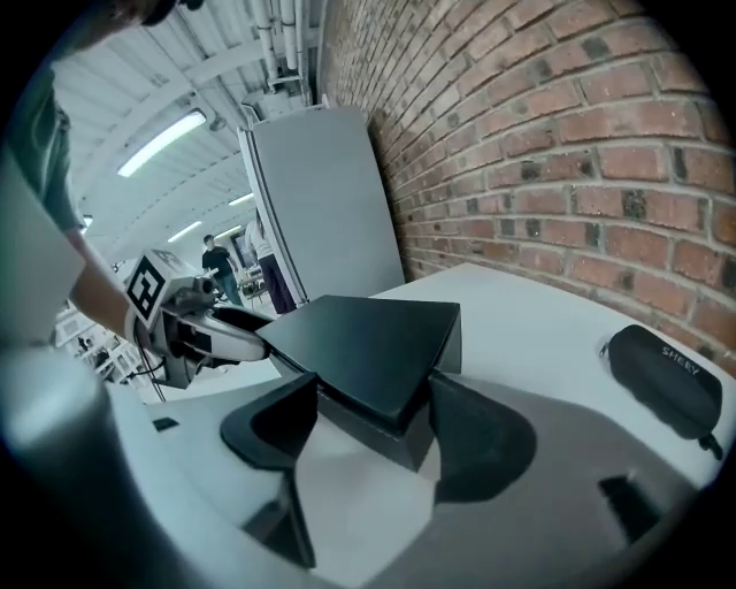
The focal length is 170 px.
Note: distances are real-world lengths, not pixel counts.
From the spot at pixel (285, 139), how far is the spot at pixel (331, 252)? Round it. About 21 inches apart.
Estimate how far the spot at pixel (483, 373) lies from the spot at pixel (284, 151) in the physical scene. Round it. It comes to 37 inches.
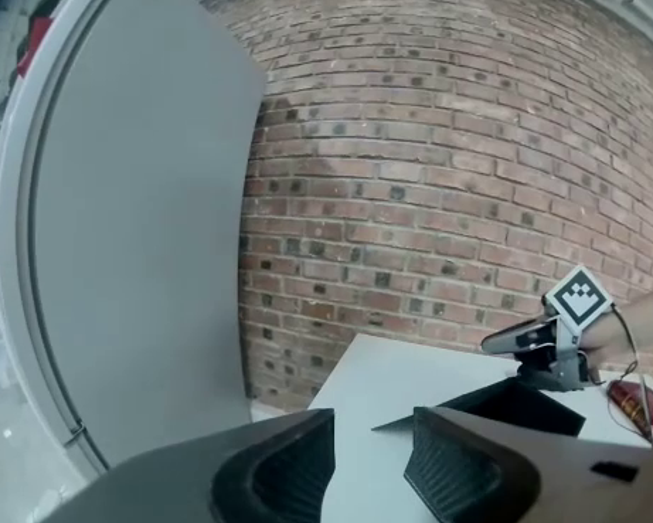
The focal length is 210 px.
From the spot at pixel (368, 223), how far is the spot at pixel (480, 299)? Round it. About 15 inches apart.
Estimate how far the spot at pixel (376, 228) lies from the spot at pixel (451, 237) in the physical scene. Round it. It comes to 8 inches.
